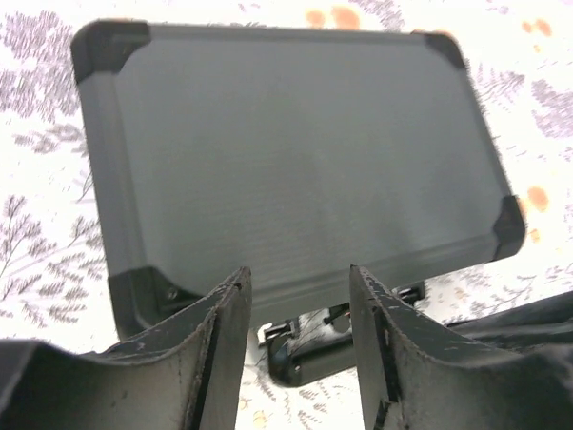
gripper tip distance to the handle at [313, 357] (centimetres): 17.0
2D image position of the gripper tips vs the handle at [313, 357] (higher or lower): higher
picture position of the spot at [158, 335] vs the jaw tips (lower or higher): lower
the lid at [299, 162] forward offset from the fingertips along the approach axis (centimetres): 11.5
